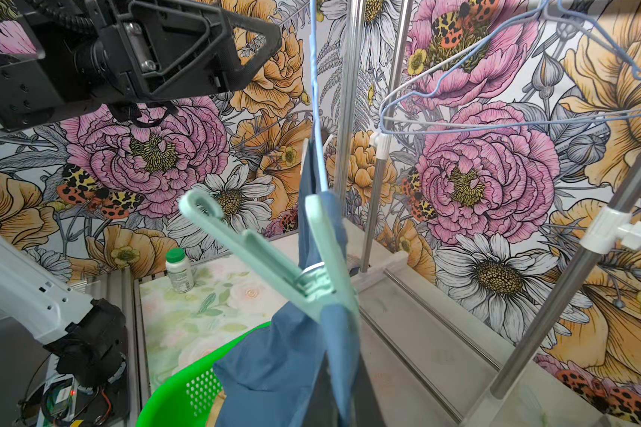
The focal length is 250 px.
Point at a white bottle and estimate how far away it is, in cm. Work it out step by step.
Position in the image: (176, 259)
Edge pixels: (174, 248), (183, 292)
Span in the image = sqrt((183 - 174)^2 + (292 - 248)^2) = 45 px
True span ≈ 11.0 cm
Depth = focal length * true span / span in the image = 250 * 11.0 / 45 = 61.1 cm
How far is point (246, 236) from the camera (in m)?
0.084
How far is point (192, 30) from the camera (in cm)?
19.2
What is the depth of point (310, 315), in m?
0.088
